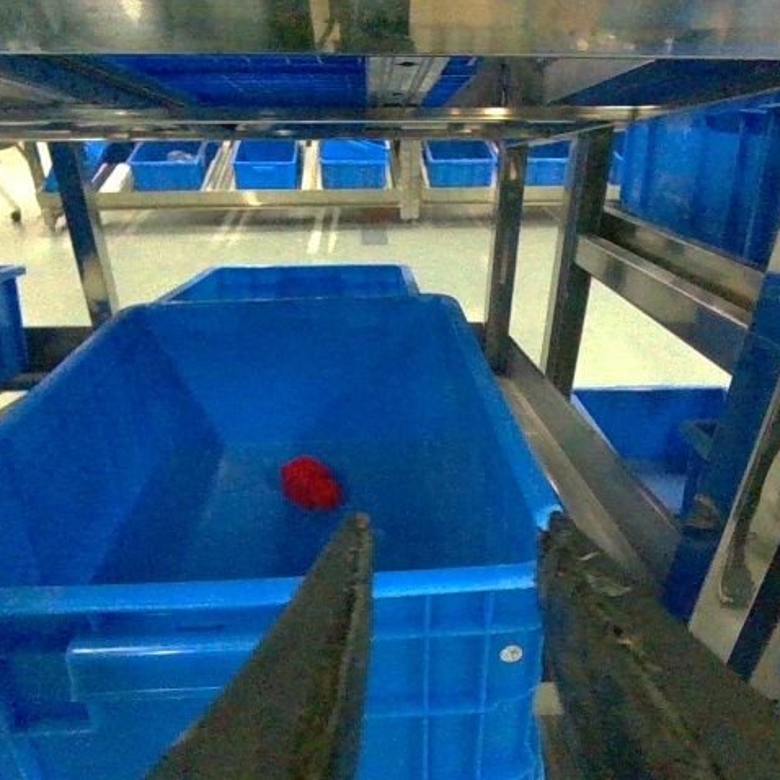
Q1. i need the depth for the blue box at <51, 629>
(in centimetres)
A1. around 27.5 cm

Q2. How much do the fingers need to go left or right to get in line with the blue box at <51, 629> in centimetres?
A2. left: 15.2 cm

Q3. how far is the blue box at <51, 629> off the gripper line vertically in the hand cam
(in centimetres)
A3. down: 14.8 cm

